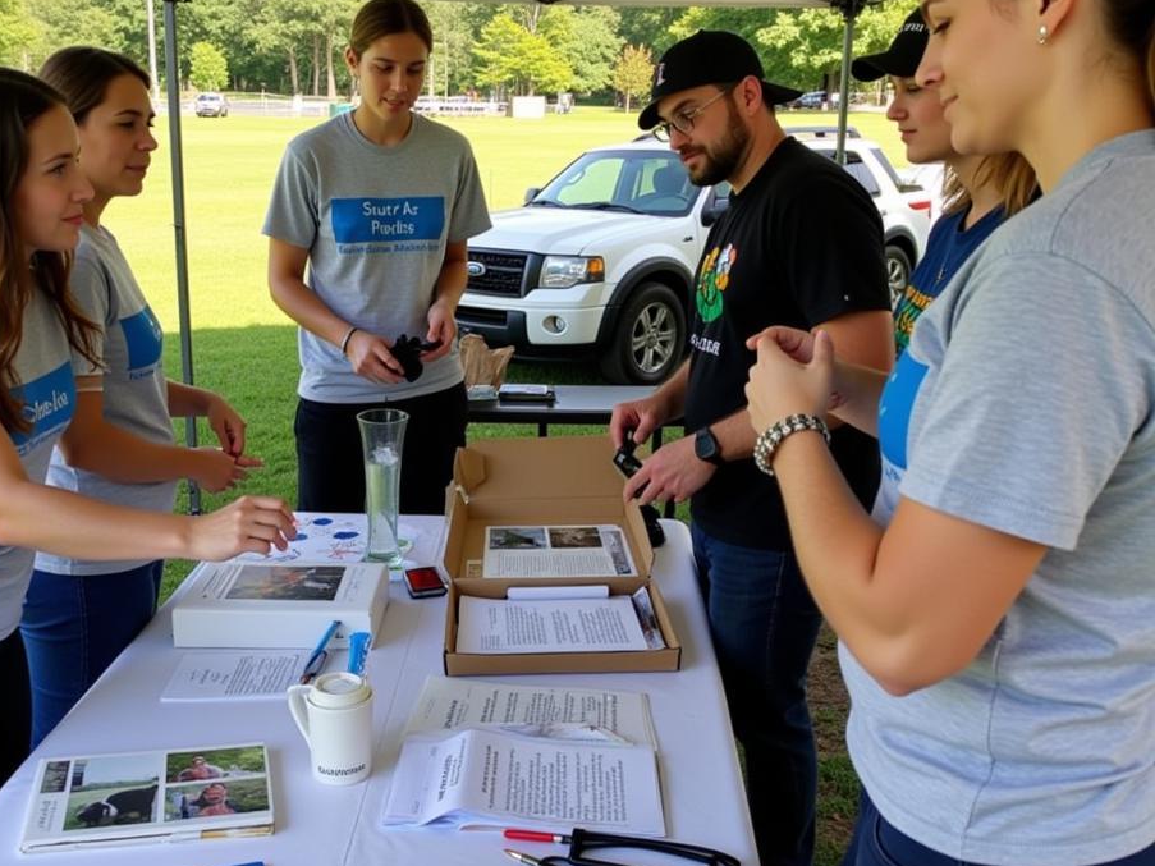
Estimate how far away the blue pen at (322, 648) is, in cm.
161.6
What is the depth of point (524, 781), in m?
1.266
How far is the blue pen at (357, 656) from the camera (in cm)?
159.8
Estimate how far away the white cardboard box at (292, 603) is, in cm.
169.5
